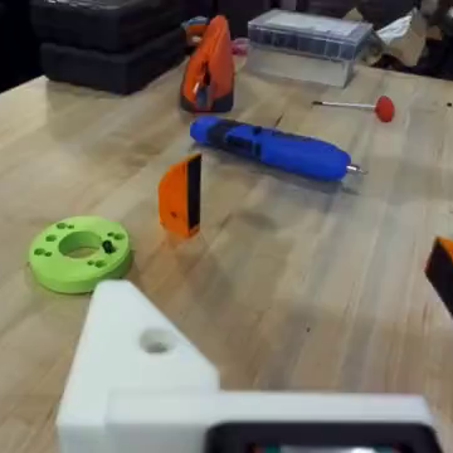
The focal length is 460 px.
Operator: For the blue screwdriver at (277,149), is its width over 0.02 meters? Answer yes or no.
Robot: yes
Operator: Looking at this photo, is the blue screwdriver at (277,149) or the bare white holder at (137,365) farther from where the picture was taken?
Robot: the blue screwdriver
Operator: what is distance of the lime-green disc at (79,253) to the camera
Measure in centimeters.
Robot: About 42.4 centimeters.
